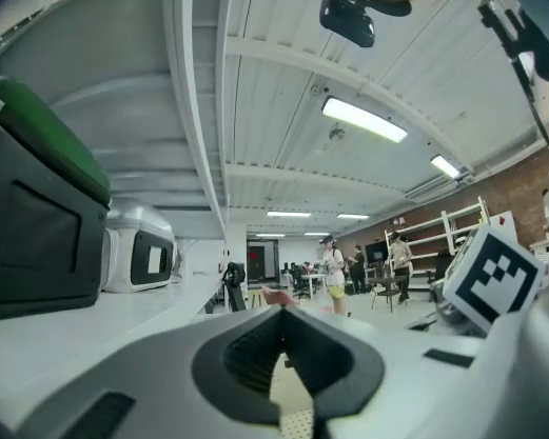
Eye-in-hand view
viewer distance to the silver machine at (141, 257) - 0.35 meters
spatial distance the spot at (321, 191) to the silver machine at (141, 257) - 3.79 meters
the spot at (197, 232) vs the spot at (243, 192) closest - the spot at (197, 232)
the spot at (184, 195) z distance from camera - 0.71 meters
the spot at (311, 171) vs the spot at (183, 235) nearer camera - the spot at (183, 235)
